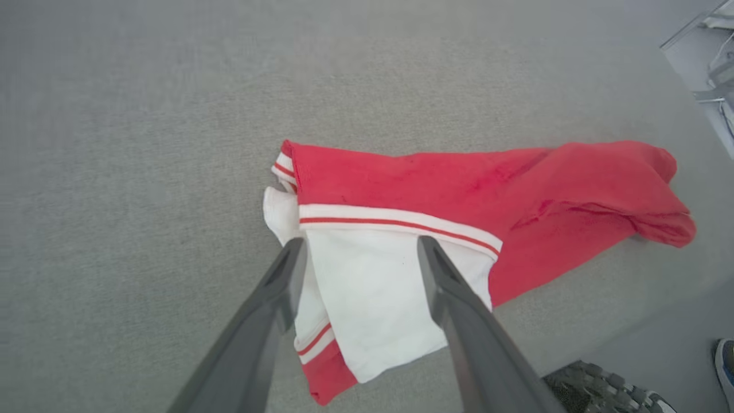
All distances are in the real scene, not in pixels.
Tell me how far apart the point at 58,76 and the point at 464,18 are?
16.92 inches

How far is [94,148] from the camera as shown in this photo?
20.7 centimetres

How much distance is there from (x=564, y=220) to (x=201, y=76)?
36.5 cm

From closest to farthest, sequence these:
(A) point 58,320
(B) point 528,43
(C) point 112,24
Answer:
(A) point 58,320
(C) point 112,24
(B) point 528,43

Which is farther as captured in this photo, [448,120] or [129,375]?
[448,120]

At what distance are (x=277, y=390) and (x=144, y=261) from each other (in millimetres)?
129

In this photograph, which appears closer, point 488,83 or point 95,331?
point 95,331

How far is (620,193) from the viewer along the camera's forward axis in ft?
0.854

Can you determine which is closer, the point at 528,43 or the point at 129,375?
the point at 129,375

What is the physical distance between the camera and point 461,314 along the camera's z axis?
0.239ft

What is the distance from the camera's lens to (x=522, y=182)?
0.809 feet

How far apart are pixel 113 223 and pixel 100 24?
0.204m

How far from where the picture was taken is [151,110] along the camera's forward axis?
0.742 ft

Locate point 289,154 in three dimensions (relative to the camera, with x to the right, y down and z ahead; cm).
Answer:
(-5.9, -3.5, 22.3)

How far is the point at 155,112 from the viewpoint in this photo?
0.743ft

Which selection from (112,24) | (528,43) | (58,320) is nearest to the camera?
(58,320)

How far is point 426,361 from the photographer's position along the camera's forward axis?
222 mm

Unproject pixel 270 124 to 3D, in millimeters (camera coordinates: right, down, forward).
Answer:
(-82, -64, 242)

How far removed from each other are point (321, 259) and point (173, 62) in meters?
0.222

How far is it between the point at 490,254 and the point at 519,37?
0.312 metres

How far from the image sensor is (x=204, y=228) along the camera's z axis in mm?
206

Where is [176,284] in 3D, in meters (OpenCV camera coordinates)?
(-0.131, 0.060, 0.193)

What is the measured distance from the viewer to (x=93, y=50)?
0.783 feet
